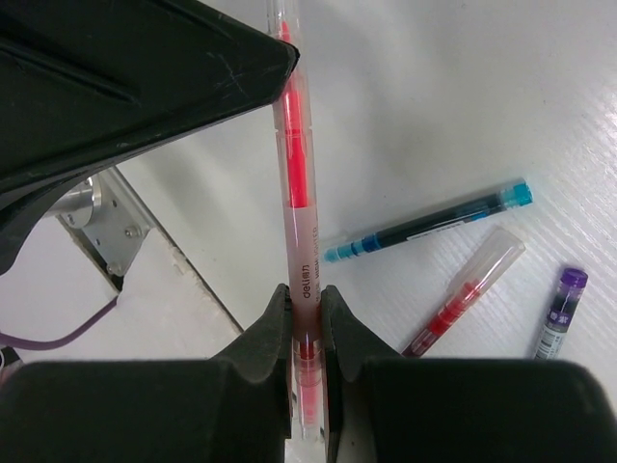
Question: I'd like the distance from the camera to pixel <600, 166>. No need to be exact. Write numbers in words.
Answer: Fifteen centimetres

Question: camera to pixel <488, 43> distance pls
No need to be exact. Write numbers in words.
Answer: Fifteen centimetres

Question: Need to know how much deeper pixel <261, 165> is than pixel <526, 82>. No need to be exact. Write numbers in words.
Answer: Eight centimetres

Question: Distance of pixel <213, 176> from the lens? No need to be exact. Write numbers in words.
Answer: Twenty-six centimetres

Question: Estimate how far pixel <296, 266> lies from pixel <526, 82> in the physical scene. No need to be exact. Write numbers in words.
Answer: Twelve centimetres

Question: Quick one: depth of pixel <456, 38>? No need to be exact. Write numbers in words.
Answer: Sixteen centimetres

